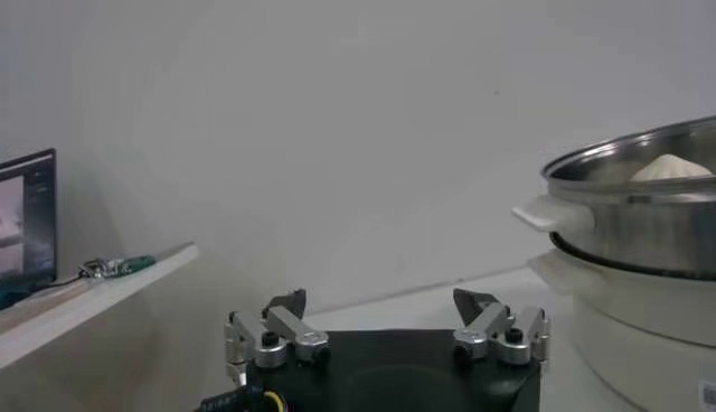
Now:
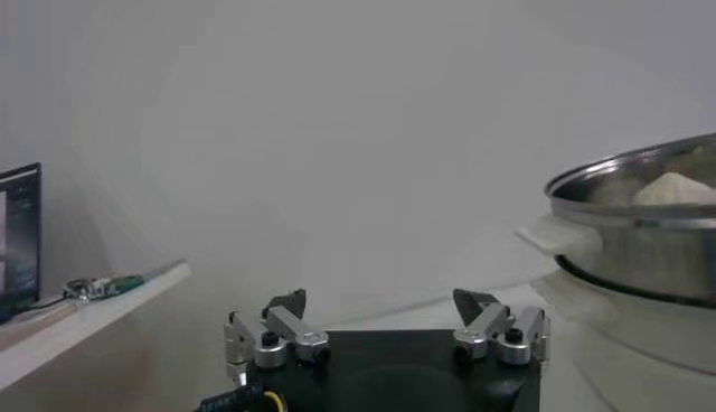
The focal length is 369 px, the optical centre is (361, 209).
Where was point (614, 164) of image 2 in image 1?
[612, 147]
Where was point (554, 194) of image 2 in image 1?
[550, 175]
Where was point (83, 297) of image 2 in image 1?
[98, 275]
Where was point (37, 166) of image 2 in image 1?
[52, 151]
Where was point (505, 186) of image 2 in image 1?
[507, 171]
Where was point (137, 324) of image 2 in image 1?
[148, 305]
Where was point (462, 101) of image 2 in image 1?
[465, 86]
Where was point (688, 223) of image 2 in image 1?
[680, 197]
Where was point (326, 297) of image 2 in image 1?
[330, 280]
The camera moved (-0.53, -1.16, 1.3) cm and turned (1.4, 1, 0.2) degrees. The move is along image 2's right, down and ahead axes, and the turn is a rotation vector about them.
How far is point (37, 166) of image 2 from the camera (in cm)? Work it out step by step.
Match in image 1: (52, 151)
Lens distortion: small
With the camera's turn undone = (52, 151) rotated by (-1.4, -1, -0.2) degrees = (42, 161)
Parallax in x = 42 - 37 = 5 px, too small to triangulate
Depth by eye ~ 65.1 cm
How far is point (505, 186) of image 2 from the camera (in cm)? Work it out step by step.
Match in image 1: (507, 171)
Lens distortion: small
With the camera's turn undone = (507, 171) rotated by (-1.4, -1, -0.2) degrees = (499, 180)
Parallax in x = 499 - 505 = -6 px, too small to triangulate
Depth by eye ~ 65.4 cm
